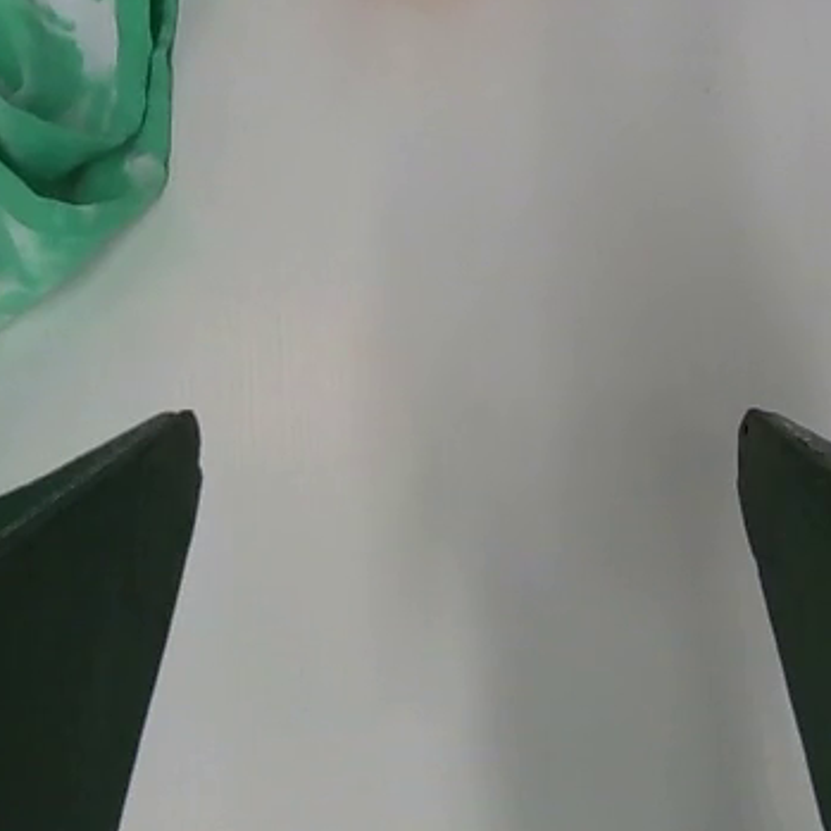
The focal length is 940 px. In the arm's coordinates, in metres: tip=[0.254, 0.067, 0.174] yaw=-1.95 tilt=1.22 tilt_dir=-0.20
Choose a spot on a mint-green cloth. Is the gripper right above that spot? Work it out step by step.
Mint-green cloth: pixel (1, 110)
Going straight down, the gripper lands at: (696, 515)
Offset right in the image ≈ -0.258 m
Offset up in the image ≈ 0.170 m
Image right, in the arm's axes = (cos(yaw), sin(yaw)) = (cos(-1.95), sin(-1.95)) = (-0.370, -0.929)
Image up, in the arm's axes = (-sin(yaw), cos(yaw)) = (0.929, -0.370)
Move = offset right · image right + offset up · image up = -0.258 · (-0.370, -0.929) + 0.170 · (0.929, -0.370) = (0.253, 0.177) m
New position = tip + move = (0.254, 0.067) + (0.253, 0.177) = (0.507, 0.244) m
Distance to move = √(0.253² + 0.177²) = 0.309 m
Lined up (within 0.02 m)? 0.309 ≥ 0.02, so no
